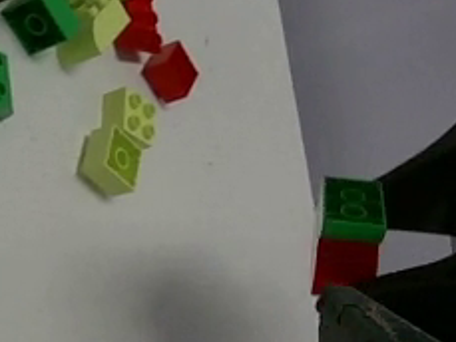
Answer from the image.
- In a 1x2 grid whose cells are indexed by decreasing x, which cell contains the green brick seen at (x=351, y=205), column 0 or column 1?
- column 0
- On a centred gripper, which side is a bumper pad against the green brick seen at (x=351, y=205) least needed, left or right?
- left
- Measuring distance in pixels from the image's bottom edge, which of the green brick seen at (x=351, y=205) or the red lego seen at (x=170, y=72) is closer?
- the green brick
